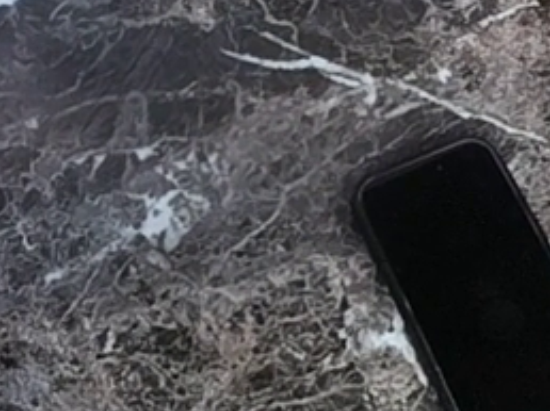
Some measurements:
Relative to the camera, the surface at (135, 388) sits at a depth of 0.305 m.
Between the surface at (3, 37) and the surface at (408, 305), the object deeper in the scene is the surface at (3, 37).
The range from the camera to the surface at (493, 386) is 0.298 m.
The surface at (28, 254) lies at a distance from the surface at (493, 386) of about 0.214 m.
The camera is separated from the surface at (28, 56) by 0.364 m.
